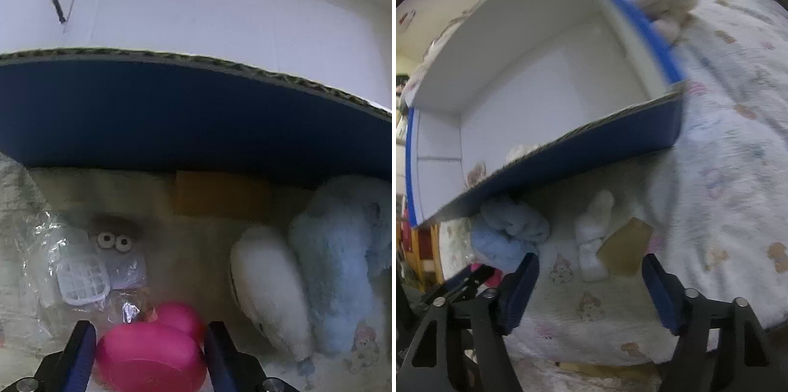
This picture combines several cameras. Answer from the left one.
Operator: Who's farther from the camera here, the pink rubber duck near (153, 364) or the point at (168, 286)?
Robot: the point at (168, 286)
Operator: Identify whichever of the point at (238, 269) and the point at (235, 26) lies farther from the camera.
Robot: the point at (235, 26)
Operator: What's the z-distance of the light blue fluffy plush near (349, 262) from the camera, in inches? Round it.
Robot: 4 inches
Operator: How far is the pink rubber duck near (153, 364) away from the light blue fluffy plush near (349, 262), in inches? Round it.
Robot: 3 inches
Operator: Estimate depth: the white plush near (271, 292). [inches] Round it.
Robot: 4 inches
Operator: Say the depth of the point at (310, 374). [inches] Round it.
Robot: 5 inches
